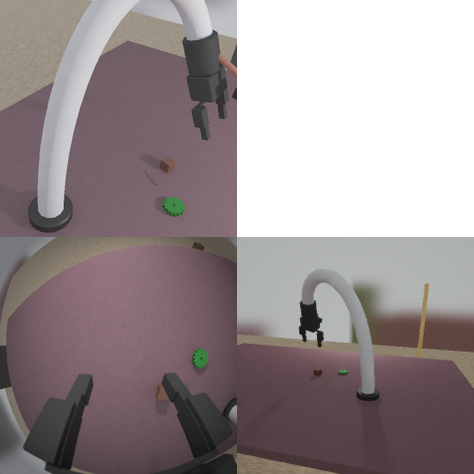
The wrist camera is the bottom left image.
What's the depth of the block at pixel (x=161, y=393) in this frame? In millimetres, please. The camera is 202 mm from the block at pixel (x=161, y=393).
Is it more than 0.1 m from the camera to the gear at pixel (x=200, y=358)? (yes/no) Yes
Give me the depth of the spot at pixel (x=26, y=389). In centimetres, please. I'd say 33.4 cm.
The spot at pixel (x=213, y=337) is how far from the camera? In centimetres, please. I'd say 19.5 cm.
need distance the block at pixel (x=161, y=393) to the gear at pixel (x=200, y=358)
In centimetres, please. It comes to 12.8 cm.
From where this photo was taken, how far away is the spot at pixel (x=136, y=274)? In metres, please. 0.227 m, roughly.
